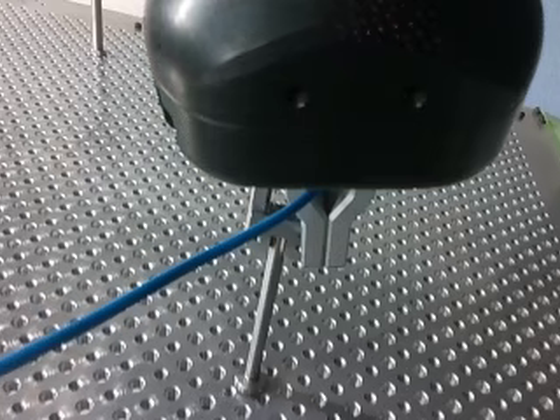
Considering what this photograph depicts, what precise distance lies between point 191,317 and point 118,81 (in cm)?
35.5

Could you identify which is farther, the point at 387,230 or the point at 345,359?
the point at 387,230

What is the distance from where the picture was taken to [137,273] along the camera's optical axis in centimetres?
35.9

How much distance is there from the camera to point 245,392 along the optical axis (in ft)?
0.974

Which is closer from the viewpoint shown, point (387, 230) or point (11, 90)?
point (387, 230)

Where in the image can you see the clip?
(261, 205)

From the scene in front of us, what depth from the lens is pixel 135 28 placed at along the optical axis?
0.733 meters

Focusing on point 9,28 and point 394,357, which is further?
point 9,28

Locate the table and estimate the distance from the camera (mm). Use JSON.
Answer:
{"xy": [450, 333], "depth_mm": 364}

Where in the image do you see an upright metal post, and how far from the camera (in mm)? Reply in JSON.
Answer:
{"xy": [263, 322], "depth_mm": 270}

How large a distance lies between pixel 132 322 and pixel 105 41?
0.470 m

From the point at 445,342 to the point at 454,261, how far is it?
92 millimetres

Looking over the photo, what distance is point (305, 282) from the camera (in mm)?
380

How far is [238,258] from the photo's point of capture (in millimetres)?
387

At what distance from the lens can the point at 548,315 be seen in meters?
0.395

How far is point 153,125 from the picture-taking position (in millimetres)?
530

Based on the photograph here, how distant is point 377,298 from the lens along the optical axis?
37.8cm

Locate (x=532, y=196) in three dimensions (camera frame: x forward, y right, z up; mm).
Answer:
(540, 257, 13)

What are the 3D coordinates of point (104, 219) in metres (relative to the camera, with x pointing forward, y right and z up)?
(0.401, -0.132, -0.007)

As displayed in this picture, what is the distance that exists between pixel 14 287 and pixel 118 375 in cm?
9.6
